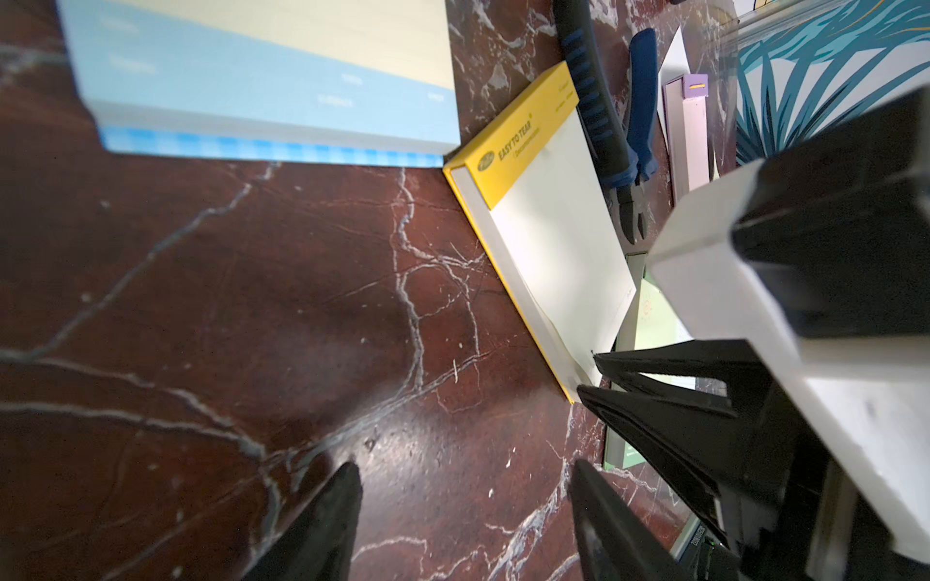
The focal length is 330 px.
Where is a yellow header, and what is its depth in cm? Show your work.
Location: (499, 154)
Edges: (499, 114), (536, 153)
Apparent size = √((536 − 499)² + (153 − 114)²) = 54 px
Physical size ≈ 2.3 cm
Depth = focal length × physical size ÷ apparent size = 330 × 2.3 ÷ 54 = 14.1 cm
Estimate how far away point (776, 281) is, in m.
0.06
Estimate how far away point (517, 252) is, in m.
0.14
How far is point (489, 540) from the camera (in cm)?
15.1
